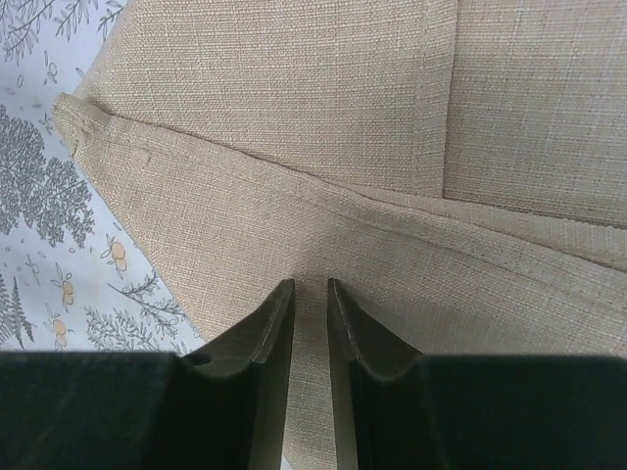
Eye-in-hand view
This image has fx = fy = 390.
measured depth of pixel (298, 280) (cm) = 15.1
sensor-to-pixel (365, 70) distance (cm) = 12.3
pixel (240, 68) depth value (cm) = 13.9
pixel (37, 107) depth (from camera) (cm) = 20.6
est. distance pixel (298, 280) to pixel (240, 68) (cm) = 8.2
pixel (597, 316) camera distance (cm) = 10.3
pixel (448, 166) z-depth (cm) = 12.1
